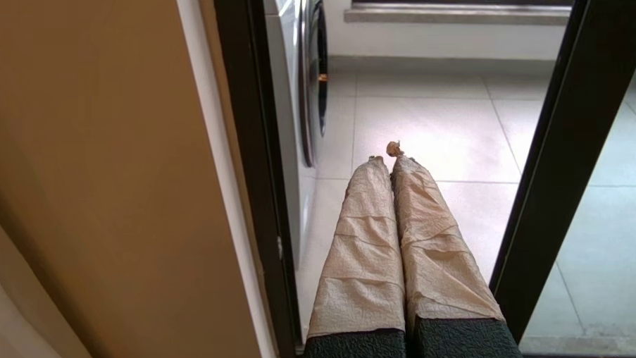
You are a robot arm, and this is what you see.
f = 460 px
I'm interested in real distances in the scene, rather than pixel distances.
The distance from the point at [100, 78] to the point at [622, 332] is 1244 mm.
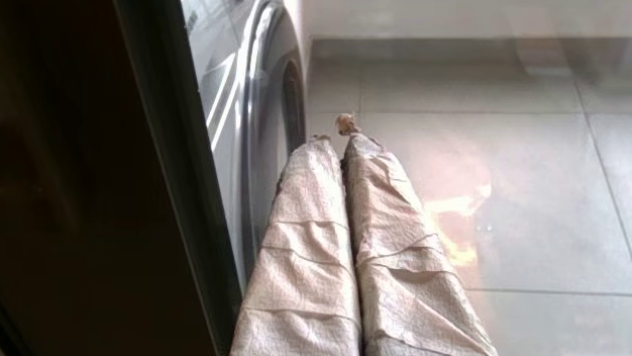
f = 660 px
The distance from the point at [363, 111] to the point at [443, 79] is 283 mm.
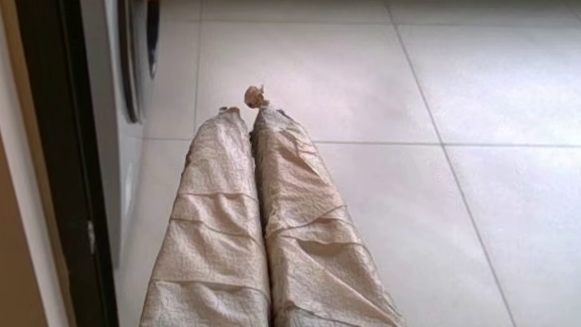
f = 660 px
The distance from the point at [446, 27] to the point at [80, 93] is 1780 mm.
